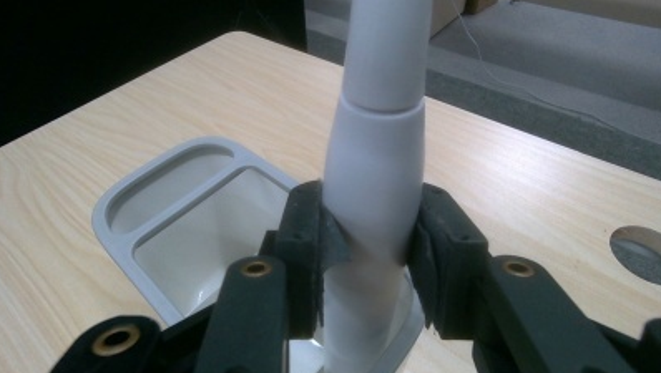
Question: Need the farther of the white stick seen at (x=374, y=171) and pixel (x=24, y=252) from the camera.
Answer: My answer is pixel (x=24, y=252).

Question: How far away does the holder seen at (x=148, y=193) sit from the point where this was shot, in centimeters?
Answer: 17.9cm, roughly.

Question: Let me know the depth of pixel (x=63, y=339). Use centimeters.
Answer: 23.8cm.

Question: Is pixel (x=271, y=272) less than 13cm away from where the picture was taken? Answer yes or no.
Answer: Yes

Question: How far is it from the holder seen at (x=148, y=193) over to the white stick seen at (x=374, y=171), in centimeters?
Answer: Around 14.1cm, point to point.

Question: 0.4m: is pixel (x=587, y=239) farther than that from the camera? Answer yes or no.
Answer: No

